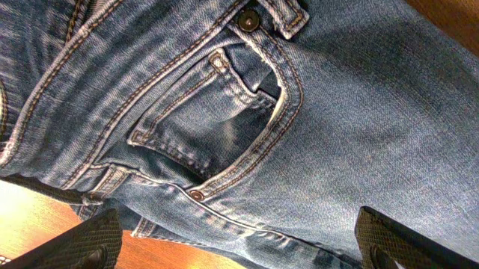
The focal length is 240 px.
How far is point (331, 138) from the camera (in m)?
0.18
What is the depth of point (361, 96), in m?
0.16
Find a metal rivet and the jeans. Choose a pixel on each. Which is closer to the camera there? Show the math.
Metal rivet: at (248, 19), depth ≈ 14.6 cm
Jeans: at (217, 128), depth ≈ 19.0 cm
Depths: 14.6 < 19.0
Closer to the camera: metal rivet
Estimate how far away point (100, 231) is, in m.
0.08
